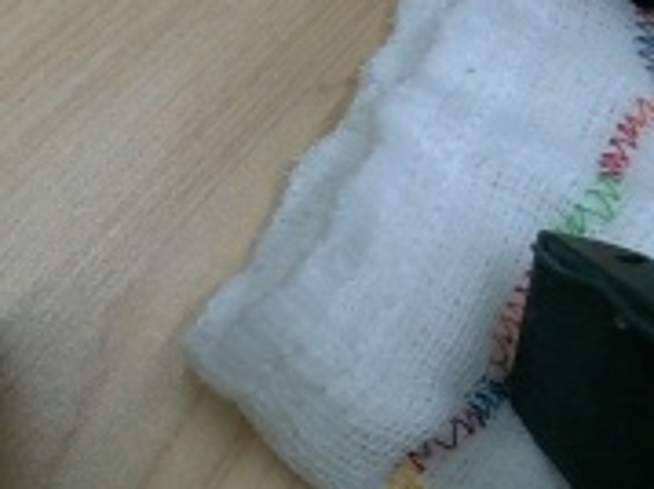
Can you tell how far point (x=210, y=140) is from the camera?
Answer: 4.7 inches
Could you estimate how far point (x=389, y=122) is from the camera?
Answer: 4.1 inches
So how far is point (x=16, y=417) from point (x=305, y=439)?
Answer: 1.4 inches
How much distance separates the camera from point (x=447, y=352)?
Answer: 3.6 inches
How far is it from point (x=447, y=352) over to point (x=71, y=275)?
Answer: 2.0 inches
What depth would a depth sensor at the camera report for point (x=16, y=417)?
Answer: 3.7 inches
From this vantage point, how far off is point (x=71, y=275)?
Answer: 4.2 inches
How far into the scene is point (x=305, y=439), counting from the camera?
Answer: 3.7 inches
